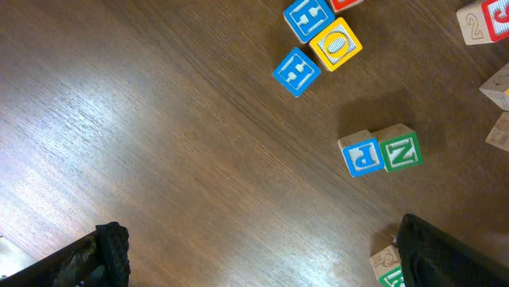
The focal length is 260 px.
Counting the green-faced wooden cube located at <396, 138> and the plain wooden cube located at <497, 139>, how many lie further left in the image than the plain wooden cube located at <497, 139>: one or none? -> One.
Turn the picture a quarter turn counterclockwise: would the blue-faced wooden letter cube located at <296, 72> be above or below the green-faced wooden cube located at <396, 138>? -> Below.
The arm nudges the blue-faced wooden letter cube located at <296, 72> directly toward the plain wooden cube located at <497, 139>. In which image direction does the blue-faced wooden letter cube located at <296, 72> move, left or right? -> Right.
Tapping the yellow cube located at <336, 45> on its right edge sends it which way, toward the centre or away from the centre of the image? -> Toward the centre.
